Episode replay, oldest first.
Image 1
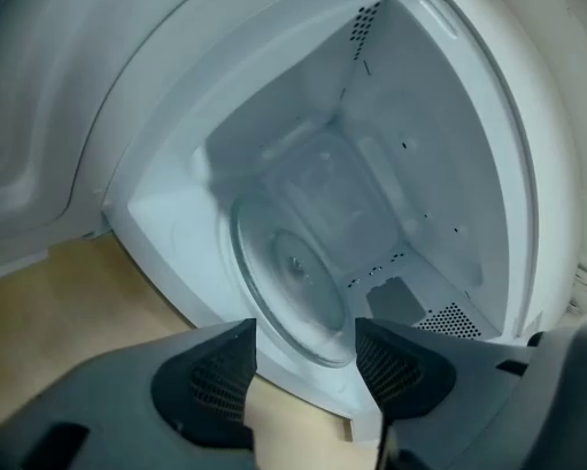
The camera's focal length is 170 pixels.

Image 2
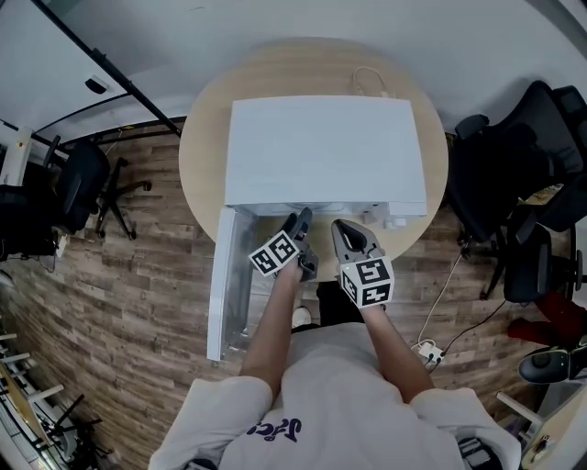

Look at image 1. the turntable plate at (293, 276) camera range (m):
0.22
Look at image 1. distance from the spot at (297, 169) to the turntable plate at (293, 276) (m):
0.19
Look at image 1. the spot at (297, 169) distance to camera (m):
0.30
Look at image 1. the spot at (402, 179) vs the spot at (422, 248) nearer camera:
spot at (402, 179)
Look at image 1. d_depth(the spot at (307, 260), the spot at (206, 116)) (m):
0.22
